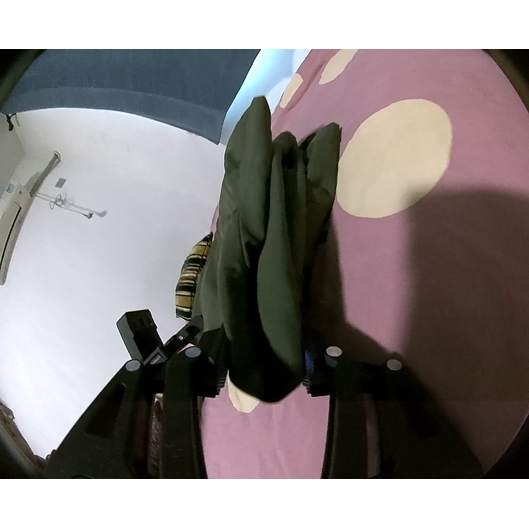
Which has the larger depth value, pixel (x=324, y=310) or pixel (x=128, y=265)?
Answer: Pixel (x=128, y=265).
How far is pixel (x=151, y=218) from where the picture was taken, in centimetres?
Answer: 116.4 centimetres.
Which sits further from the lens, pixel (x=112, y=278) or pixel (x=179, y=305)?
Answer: Pixel (x=112, y=278).
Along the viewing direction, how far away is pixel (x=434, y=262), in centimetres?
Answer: 6.4 centimetres.
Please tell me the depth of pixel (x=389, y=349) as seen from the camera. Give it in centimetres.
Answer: 7.3 centimetres.
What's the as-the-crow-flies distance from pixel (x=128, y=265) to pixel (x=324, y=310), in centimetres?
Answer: 130.6 centimetres.
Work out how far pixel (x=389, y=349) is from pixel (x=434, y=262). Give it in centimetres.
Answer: 4.2 centimetres.
